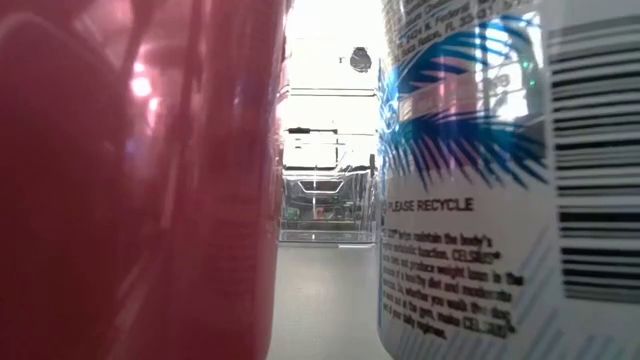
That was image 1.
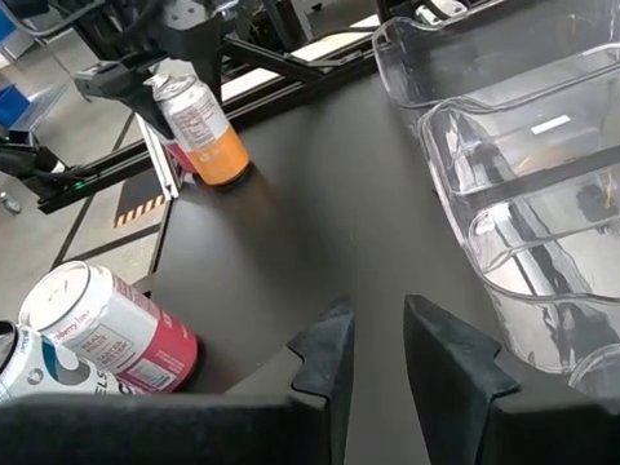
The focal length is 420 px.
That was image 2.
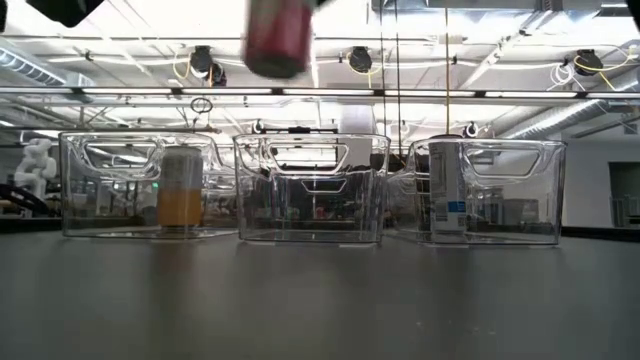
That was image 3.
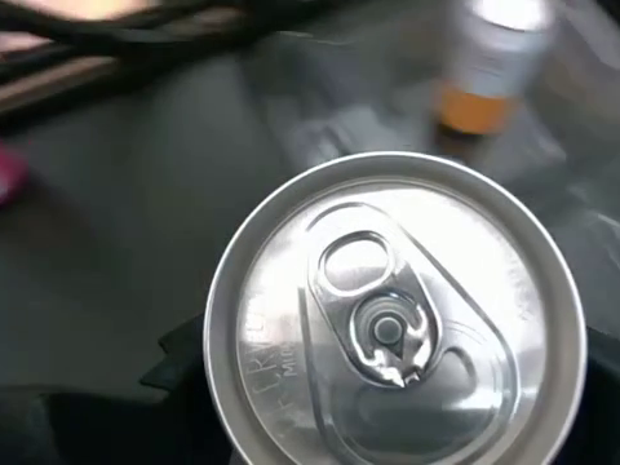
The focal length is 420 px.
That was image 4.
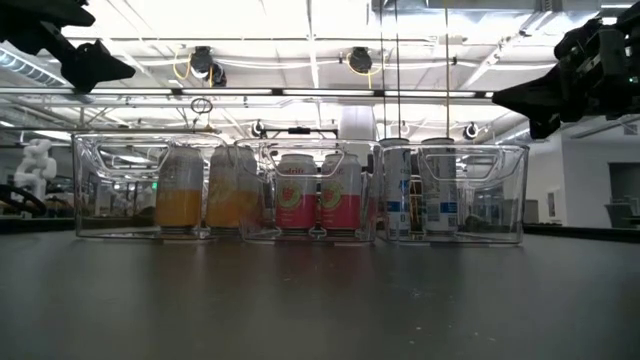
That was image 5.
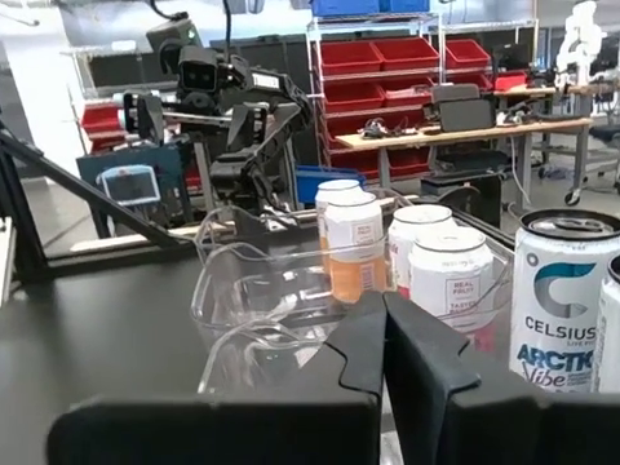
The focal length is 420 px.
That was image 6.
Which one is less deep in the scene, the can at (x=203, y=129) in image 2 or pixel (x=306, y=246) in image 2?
pixel (x=306, y=246) in image 2
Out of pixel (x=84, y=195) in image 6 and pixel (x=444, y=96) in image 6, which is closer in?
pixel (x=84, y=195) in image 6
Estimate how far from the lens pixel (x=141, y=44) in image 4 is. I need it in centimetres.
42.5
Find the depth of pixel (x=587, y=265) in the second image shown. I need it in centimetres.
27.3
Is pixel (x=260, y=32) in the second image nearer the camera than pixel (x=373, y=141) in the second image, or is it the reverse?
pixel (x=373, y=141) in the second image
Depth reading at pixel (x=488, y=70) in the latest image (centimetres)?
341.7
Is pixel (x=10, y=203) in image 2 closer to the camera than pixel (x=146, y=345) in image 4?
No
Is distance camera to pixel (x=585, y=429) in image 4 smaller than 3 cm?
No
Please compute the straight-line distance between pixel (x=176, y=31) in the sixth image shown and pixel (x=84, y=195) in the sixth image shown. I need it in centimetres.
29.6
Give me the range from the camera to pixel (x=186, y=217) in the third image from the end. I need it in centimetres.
38.4
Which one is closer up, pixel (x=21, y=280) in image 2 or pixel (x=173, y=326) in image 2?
pixel (x=173, y=326) in image 2
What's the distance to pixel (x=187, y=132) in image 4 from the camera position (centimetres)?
41.9
